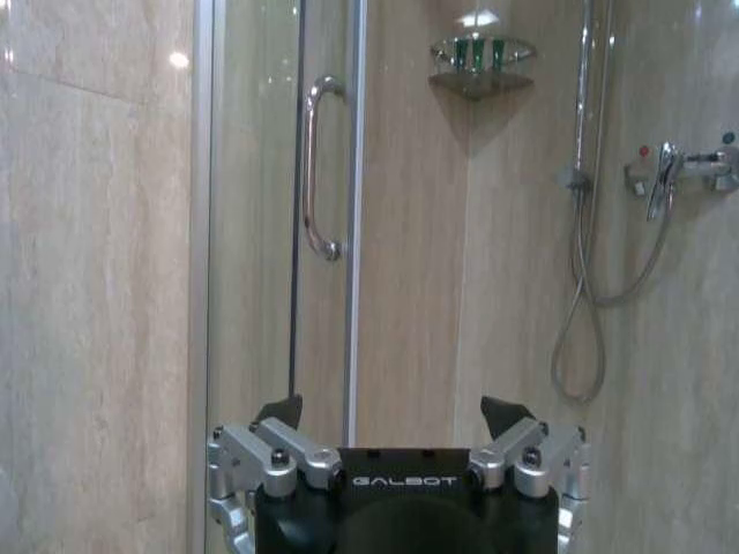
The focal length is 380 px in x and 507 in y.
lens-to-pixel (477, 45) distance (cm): 111.3
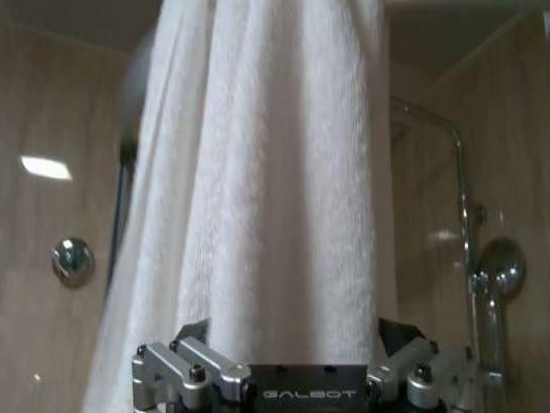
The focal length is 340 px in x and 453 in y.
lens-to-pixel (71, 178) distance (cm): 81.4
